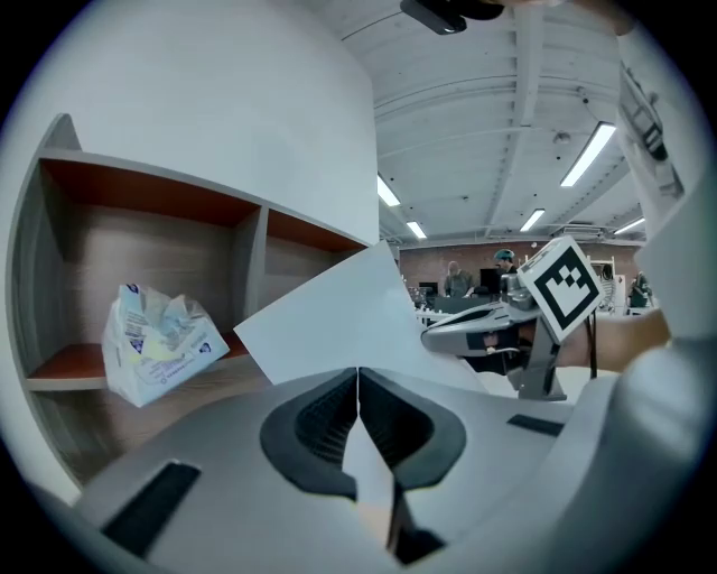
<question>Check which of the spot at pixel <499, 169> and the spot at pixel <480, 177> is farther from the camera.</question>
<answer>the spot at pixel <480, 177></answer>
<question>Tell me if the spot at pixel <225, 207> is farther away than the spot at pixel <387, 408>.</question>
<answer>yes</answer>
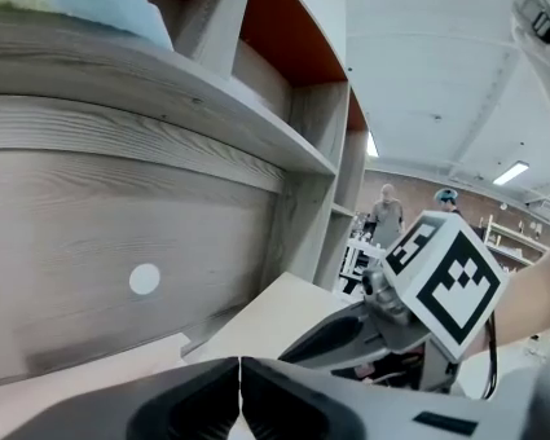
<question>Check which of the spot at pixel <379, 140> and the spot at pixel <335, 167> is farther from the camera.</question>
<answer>the spot at pixel <379, 140></answer>
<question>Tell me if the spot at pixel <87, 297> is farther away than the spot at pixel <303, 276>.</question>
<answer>no</answer>
